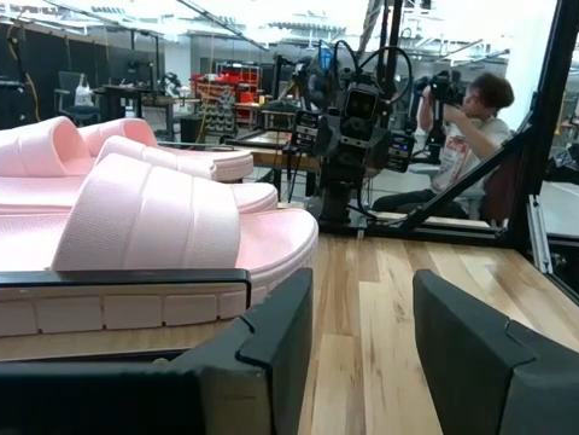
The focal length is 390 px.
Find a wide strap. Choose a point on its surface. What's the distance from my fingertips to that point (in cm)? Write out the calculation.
Where the fingertips would meet: at (369, 289), depth ≈ 11.0 cm
Wide strap: at (155, 215), depth ≈ 16.9 cm
Ahead = object depth - fingertip depth = 16.9 - 11.0 = 5.9 cm
Right of the fingertips ≈ -8.7 cm
Down from the fingertips ≈ -2.1 cm
Straight-line distance = √(ahead² + right² + down²) = √(5.9² + (-8.7)² + (-2.1)²) = 10.7 cm
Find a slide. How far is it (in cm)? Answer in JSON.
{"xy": [135, 228], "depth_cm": 16.3}
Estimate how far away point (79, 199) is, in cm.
15.8
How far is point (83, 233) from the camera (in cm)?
15.5
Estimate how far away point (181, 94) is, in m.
4.907
